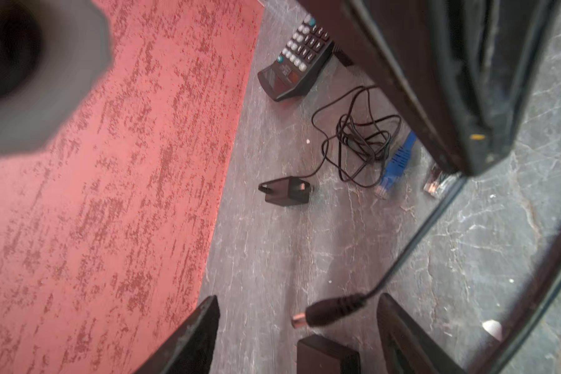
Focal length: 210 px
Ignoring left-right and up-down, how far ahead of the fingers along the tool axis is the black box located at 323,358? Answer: Roughly 3.1 centimetres.
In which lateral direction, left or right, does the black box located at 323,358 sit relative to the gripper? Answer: Right.
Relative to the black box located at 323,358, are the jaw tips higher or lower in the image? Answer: Higher.
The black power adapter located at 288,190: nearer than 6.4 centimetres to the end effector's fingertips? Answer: No.
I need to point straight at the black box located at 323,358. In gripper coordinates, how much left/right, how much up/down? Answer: Right by 2.2 centimetres, down by 10.2 centimetres.
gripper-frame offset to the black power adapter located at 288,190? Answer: Left by 0.8 centimetres, down by 2.7 centimetres, forward by 15.6 centimetres.
